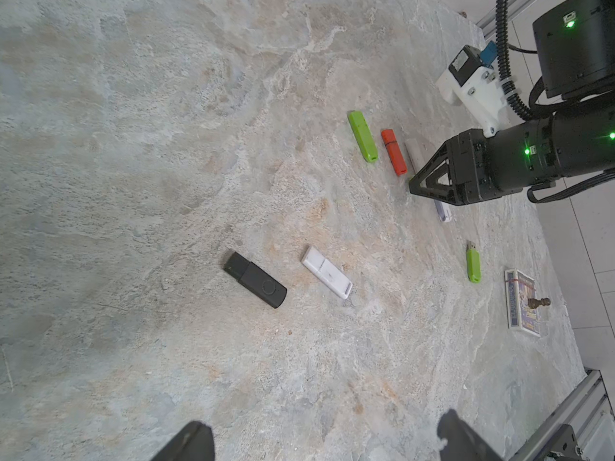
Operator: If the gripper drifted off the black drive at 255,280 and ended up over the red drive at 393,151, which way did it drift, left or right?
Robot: right
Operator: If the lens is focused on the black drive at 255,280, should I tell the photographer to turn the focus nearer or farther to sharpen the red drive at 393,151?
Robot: farther
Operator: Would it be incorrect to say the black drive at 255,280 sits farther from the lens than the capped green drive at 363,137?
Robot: yes
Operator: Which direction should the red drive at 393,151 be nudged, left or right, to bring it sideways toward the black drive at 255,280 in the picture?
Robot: left
